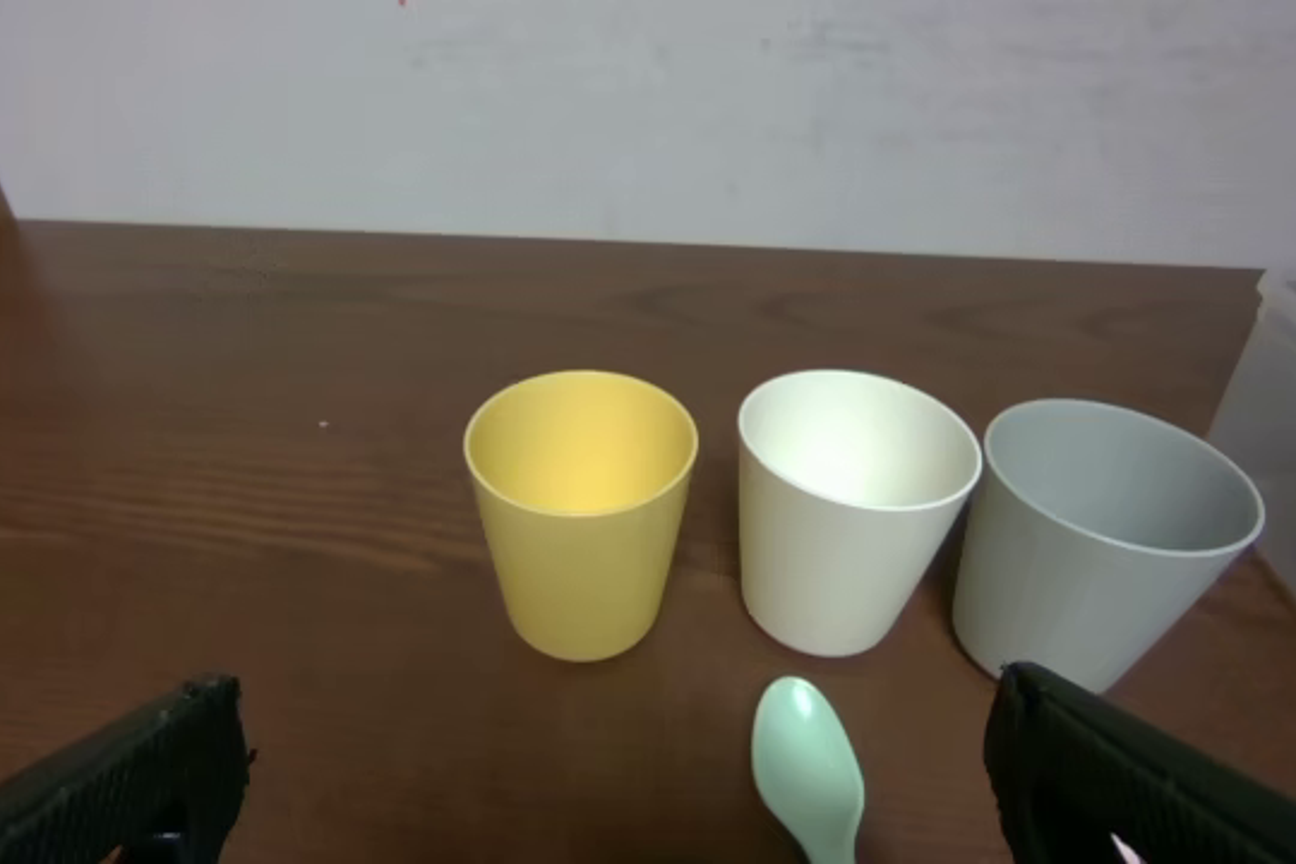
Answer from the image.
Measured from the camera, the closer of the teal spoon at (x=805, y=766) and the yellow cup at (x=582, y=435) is the teal spoon.
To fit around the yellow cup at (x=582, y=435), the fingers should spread 6.5 centimetres.
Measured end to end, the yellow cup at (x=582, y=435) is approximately 10.1 centimetres.
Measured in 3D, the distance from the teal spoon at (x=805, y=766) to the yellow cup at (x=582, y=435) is 13.5 centimetres.
